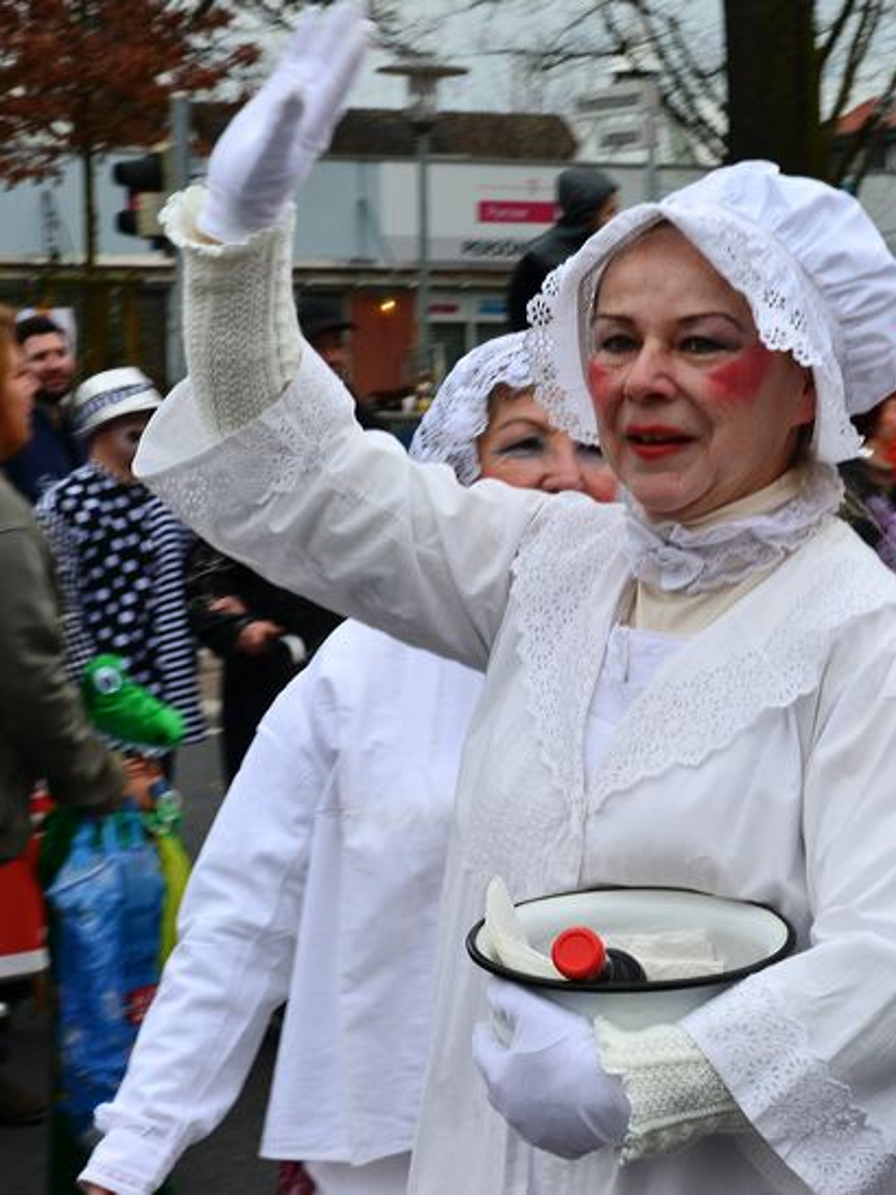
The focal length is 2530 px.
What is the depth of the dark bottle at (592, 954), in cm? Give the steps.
Opposite edges: (551, 962), (641, 964)
Real size ~ 7.9 cm
Size in the image = sqrt((641 - 551)**2 + (964 - 962)**2) = 90 px
Depth = focal length * real size / size in the image = 2530 * 7.9 / 90 = 222.1 cm
